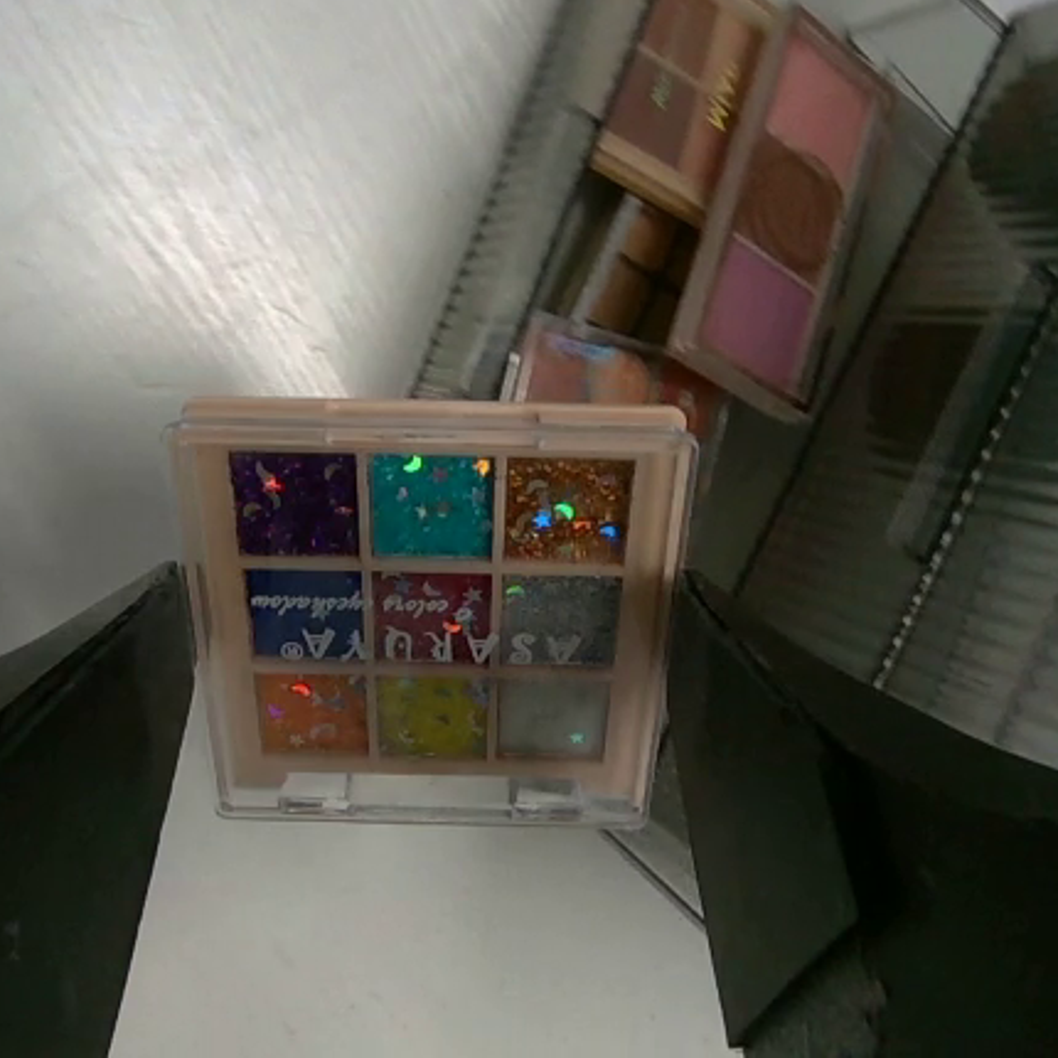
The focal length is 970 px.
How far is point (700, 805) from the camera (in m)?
0.126
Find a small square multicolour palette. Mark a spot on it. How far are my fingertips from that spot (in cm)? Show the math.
Where the fingertips would meet: pixel (432, 589), depth ~ 14.9 cm
Small square multicolour palette: pixel (431, 589), depth ~ 14.0 cm
Forward = object depth - fingertip depth = 14.0 - 14.9 = -0.9 cm
Right of the fingertips ~ 0.0 cm
Down from the fingertips ~ -0.1 cm
Straight-line distance = sqrt(forward**2 + right**2 + down**2) = sqrt((-0.9)**2 + 0.0**2 + (-0.1)**2) = 0.9 cm
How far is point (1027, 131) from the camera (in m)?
0.232
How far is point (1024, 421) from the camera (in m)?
0.197
